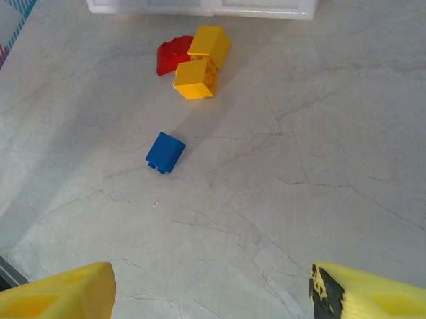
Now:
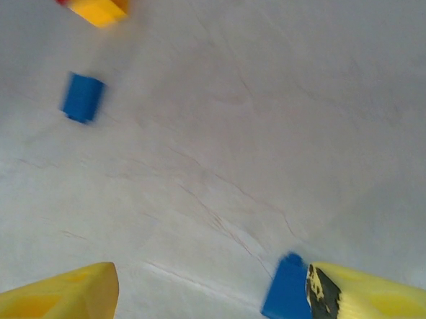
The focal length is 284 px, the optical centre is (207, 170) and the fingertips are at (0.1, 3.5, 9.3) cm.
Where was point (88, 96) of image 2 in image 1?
[170, 152]
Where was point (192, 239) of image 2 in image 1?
[240, 289]
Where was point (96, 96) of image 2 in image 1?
[177, 154]
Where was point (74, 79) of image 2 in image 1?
[160, 136]
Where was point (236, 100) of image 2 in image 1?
[295, 183]
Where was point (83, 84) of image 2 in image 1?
[168, 142]
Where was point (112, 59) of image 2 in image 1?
[195, 127]
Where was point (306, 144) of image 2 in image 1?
[350, 230]
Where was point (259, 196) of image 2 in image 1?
[303, 265]
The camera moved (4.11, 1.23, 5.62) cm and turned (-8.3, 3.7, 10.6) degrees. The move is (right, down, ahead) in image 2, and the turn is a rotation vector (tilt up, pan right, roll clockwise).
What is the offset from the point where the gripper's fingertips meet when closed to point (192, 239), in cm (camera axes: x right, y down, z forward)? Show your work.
Match in image 1: (240, 289)
Lens distortion: small
With the camera's turn undone = (240, 289) rotated by (8.3, -3.7, -10.6) degrees = (237, 237)
Parallax in x = 237 − 192 = 45 px
Pixels from centre = 237 − 207 = 30 px
Depth = (focal length × move right − pixels from centre × move ahead) / parallax = (284 × 4.11 − 30 × 5.62) / 45 = (1167.24 − 168.6) / 45 = 998.64 / 45 = 22.2 cm
Right of the camera = (x − centre x) × depth / focal length = (192 − 207) × 22.2 / 284 = -1.2 cm
Down from the camera = (y − centre y) × depth / focal length = (239 − 170) × 22.2 / 284 = 5.4 cm
From the fingertips = (right, down, depth) − fingertips = (-1.2, 5.4, 22.2) − (0.1, 3.5, 9.3) = (-1.3, 1.9, 12.9) cm
If I closed now, would that point be between the fingertips? no
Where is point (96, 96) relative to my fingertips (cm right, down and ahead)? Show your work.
Match in image 1: (177, 154)
Lens distortion: small
With the camera's turn undone = (177, 154) rotated by (8.3, -3.7, -10.6) degrees = (151, 120)
Parallax in x = 151 − 96 = 55 px
Pixels from centre = 151 − 207 = -56 px
Depth = (focal length × move right − pixels from centre × move ahead) / parallax = (284 × 4.11 − (-56) × 5.62) / 55 = (1167.24 − (-314.72)) / 55 = 1481.96 / 55 = 26.9 cm
Right of the camera = (x − centre x) × depth / focal length = (96 − 207) × 26.9 / 284 = -10.5 cm
Down from the camera = (y − centre y) × depth / focal length = (96 − 170) × 26.9 / 284 = -7.0 cm
From the fingertips = (right, down, depth) − fingertips = (-10.5, -7.0, 26.9) − (0.1, 3.5, 9.3) = (-10.6, -10.5, 17.6) cm
If I closed now, would that point be between the fingertips? no
